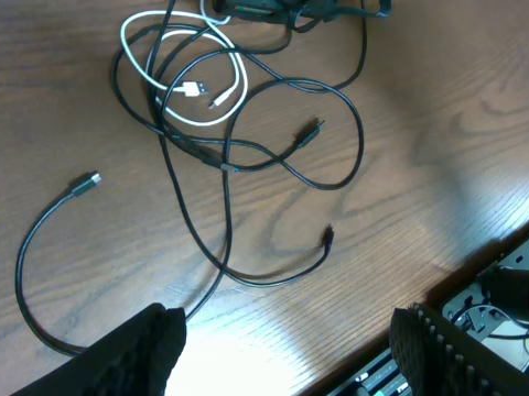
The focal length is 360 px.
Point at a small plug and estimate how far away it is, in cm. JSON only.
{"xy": [87, 180], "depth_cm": 32.6}
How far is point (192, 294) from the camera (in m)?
0.353
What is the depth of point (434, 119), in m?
0.501
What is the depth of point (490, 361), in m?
0.064
